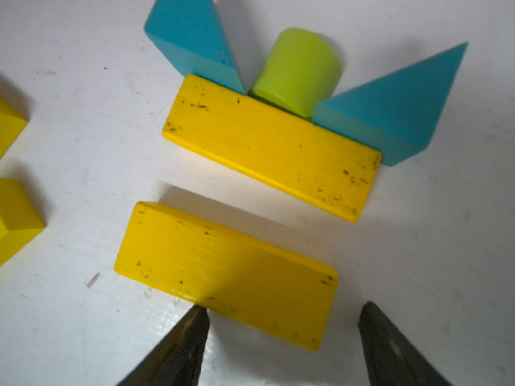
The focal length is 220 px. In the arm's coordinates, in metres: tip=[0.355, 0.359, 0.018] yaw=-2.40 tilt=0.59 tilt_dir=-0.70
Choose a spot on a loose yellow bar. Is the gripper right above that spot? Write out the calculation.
Loose yellow bar: at (224, 266)
Spot straight below the gripper: (285, 315)
Gap right in the image ≈ -0.024 m
Gap up in the image ≈ 0.021 m
Image right, in the arm's axes = (cos(yaw), sin(yaw)) = (cos(-2.40), sin(-2.40)) = (-0.737, -0.675)
Image up, in the arm's axes = (-sin(yaw), cos(yaw)) = (0.675, -0.737)
Move = gap right · image right + gap up · image up = -0.024 · (-0.737, -0.675) + 0.021 · (0.675, -0.737) = (0.032, 0.001) m
Target = tip + move = (0.355, 0.359) + (0.032, 0.001) = (0.387, 0.360) m
Length of the move = √(0.032² + 0.001²) = 0.032 m
Lined up (within 0.02 m)? 0.032 ≥ 0.02, so no
